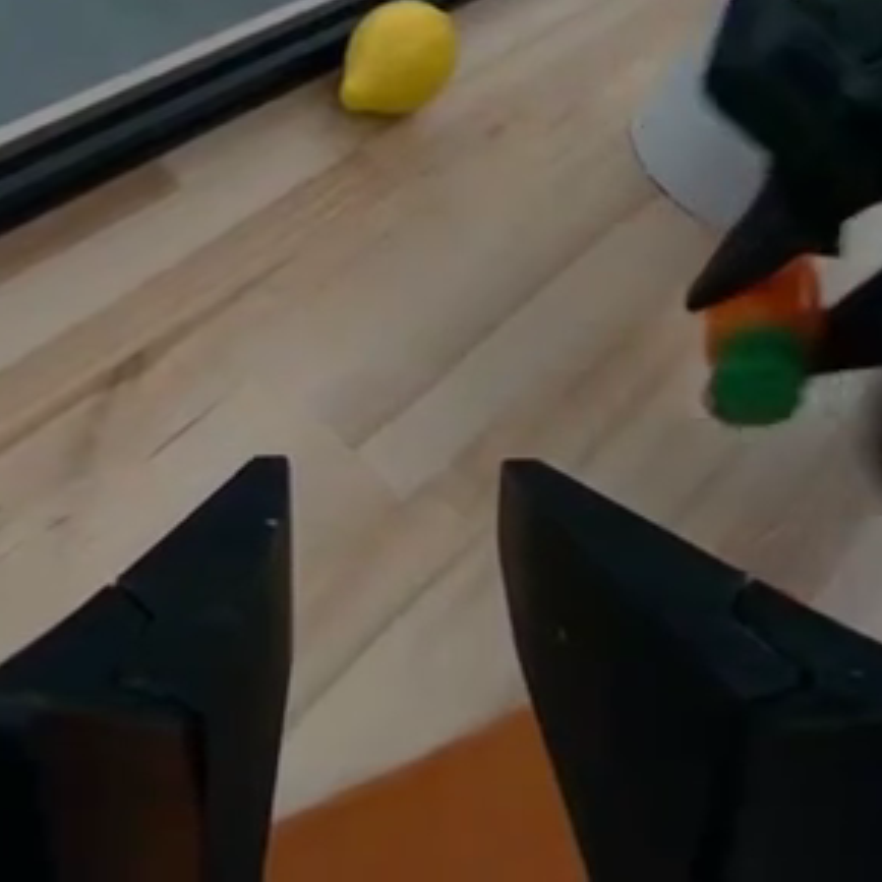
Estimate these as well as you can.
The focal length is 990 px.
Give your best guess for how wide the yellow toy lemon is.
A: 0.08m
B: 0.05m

B

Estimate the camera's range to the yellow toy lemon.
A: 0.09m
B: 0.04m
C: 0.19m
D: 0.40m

D

